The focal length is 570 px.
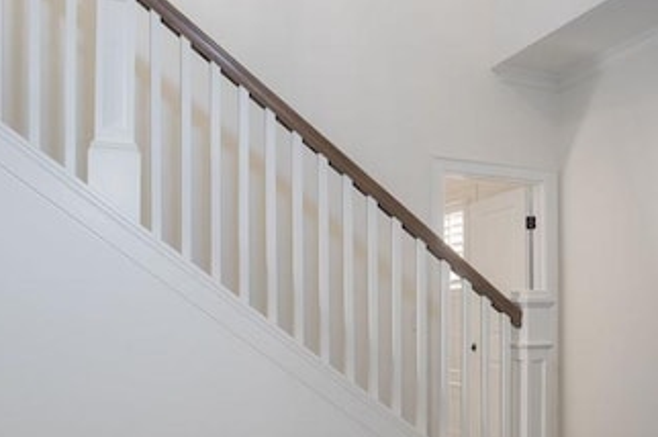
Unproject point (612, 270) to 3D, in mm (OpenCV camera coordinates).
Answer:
(1766, 341, 3519)

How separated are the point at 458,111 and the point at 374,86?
0.60 m

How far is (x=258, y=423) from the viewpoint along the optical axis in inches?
77.3

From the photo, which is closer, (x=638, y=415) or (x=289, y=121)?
(x=289, y=121)

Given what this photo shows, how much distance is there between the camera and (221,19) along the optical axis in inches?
127

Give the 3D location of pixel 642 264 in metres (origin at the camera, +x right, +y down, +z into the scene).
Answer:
(1.85, 0.29, 3.33)

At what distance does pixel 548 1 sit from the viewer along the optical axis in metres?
3.46

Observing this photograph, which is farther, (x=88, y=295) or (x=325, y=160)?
(x=325, y=160)

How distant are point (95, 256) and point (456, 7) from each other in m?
2.89

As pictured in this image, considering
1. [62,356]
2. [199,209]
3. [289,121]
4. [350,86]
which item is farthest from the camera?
[350,86]

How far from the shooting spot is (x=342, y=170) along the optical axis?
7.29ft

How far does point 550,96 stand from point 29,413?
366 centimetres

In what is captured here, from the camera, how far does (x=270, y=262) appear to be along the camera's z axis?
6.81 feet

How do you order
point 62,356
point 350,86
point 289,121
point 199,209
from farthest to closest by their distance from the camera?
point 350,86 > point 199,209 > point 289,121 > point 62,356

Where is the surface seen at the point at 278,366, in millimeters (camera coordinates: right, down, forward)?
(-183, 547, 2012)

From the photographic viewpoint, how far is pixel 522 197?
4002 mm

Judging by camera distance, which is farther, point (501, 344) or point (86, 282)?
point (501, 344)

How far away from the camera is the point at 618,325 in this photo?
3.43m

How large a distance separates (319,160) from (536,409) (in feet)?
4.70

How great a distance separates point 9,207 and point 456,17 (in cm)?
296

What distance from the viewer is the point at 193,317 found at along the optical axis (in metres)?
1.94

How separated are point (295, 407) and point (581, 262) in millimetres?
2530

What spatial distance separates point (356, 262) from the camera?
3.28 metres
